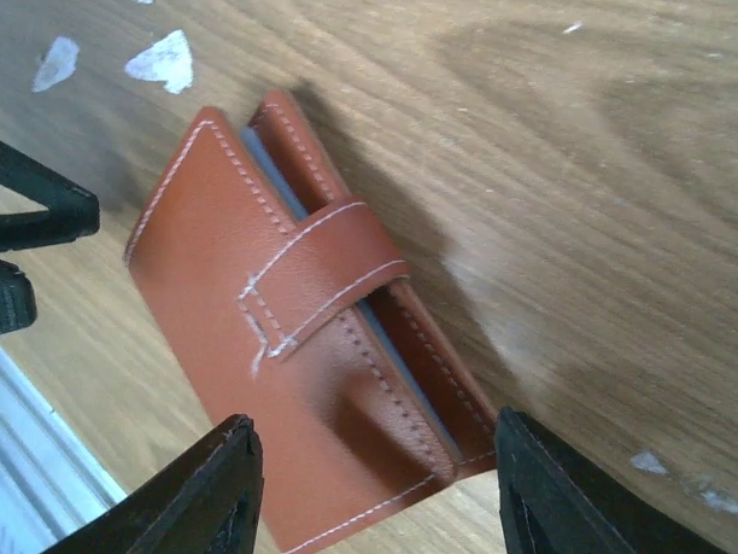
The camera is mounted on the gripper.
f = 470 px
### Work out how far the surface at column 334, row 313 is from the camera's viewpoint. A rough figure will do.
4 in

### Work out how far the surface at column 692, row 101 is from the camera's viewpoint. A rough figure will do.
3 in

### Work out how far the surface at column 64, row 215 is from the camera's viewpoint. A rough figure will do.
6 in

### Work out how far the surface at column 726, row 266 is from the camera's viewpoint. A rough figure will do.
3 in

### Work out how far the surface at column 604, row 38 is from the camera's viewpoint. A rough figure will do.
3 in

